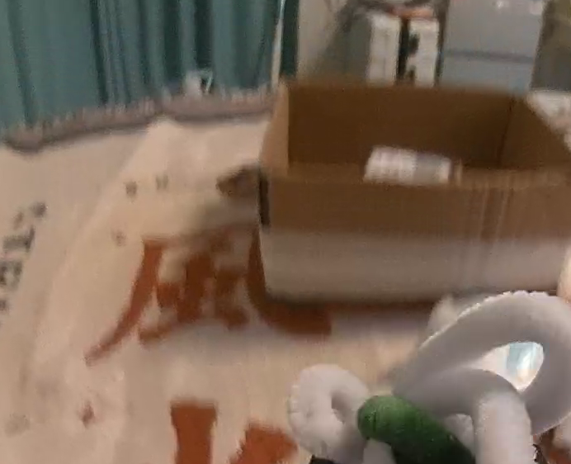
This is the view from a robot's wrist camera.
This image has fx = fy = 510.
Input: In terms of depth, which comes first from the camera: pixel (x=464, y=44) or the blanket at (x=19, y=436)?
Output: The blanket at (x=19, y=436)
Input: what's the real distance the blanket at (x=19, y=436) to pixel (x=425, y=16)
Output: ~71.6 inches
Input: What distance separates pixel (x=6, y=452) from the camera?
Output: ~11.3 inches
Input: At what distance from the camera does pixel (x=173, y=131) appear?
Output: ~23.9 inches
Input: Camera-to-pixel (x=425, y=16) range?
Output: ~67.5 inches
